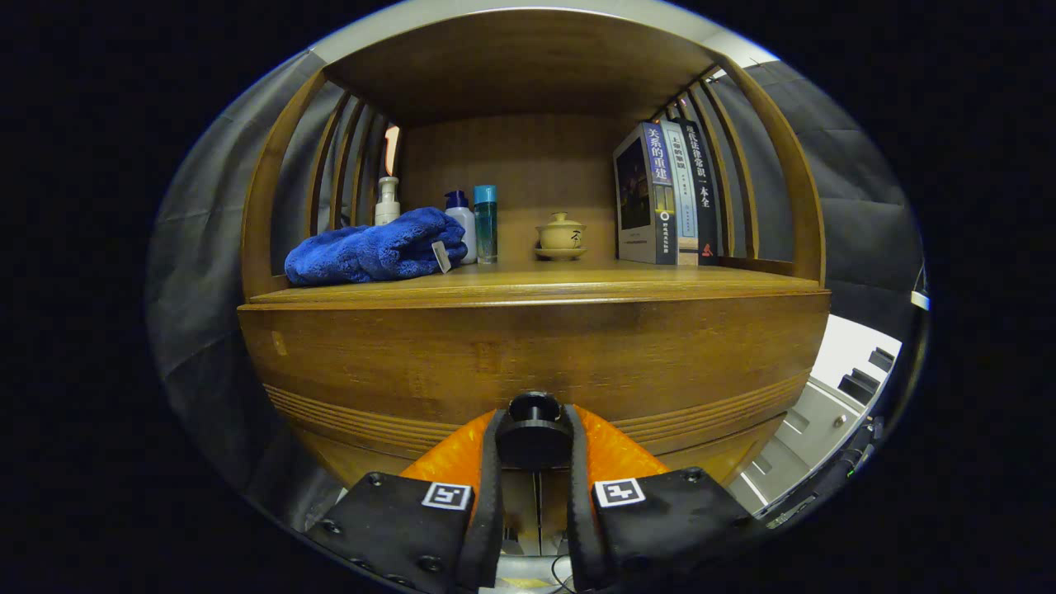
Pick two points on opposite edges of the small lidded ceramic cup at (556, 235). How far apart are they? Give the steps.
Actual size ~ 7.3 cm
Edges: (537, 236), (582, 235)
Size in pixels = sqrt((582 - 537)**2 + (236 - 235)**2) = 45 px
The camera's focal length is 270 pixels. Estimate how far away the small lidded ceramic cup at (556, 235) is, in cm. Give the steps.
Depth = focal length * actual size / size in pixels = 270 * 7.3 / 45 = 43.8 cm
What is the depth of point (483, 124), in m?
0.436
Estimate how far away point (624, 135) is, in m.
0.443
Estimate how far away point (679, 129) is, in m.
0.271
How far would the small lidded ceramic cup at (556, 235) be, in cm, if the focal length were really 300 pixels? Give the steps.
Depth = focal length * actual size / size in pixels = 300 * 7.3 / 45 = 48.7 cm
